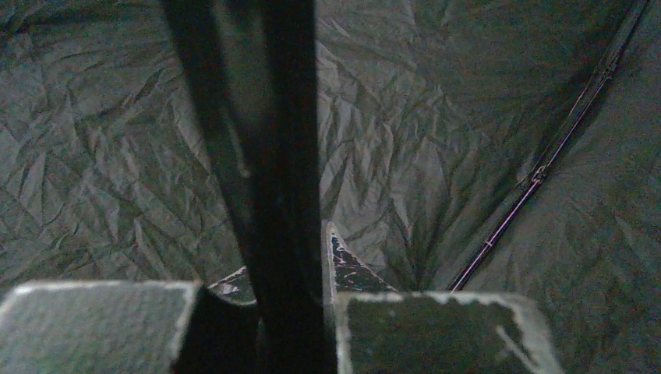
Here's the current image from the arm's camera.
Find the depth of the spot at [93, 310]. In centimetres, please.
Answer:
3.3
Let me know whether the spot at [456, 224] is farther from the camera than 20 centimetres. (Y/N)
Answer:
Y
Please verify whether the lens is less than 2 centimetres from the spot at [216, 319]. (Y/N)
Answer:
N
